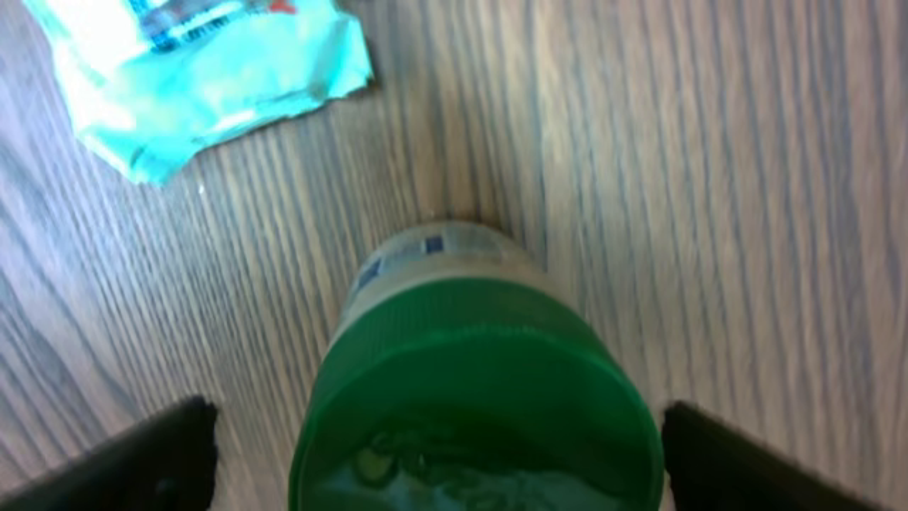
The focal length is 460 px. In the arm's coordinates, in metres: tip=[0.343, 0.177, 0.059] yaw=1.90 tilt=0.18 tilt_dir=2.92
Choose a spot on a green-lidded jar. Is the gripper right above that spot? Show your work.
Green-lidded jar: at (477, 413)
Spot straight below the gripper: (449, 422)
Offset right in the image ~ 0.002 m
Offset up in the image ~ 0.015 m
Image right, in the arm's axes = (cos(yaw), sin(yaw)) = (cos(1.90), sin(1.90)) = (-0.323, 0.946)
Image up, in the arm's axes = (-sin(yaw), cos(yaw)) = (-0.946, -0.323)
Move = offset right * image right + offset up * image up = 0.002 * (-0.323, 0.946) + 0.015 * (-0.946, -0.323) = (-0.015, -0.003) m
New position = tip + move = (0.343, 0.177) + (-0.015, -0.003) = (0.328, 0.174) m
Distance to move = sqrt((-0.015)**2 + (-0.003)**2) = 0.015 m
Lined up (within 0.02 m)? 0.015 < 0.02, so yes
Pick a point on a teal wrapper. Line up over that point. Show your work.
Teal wrapper: at (159, 105)
Spot straight below the gripper: (449, 422)
Offset right in the image ~ -0.069 m
Offset up in the image ~ 0.063 m
Image right, in the arm's axes = (cos(yaw), sin(yaw)) = (cos(1.90), sin(1.90)) = (-0.323, 0.946)
Image up, in the arm's axes = (-sin(yaw), cos(yaw)) = (-0.946, -0.323)
Move = offset right * image right + offset up * image up = -0.069 * (-0.323, 0.946) + 0.063 * (-0.946, -0.323) = (-0.037, -0.086) m
New position = tip + move = (0.343, 0.177) + (-0.037, -0.086) = (0.306, 0.091) m
Distance to move = sqrt((-0.037)**2 + (-0.086)**2) = 0.094 m
Lined up before moving (within 0.02 m)? 0.094 >= 0.02, so no
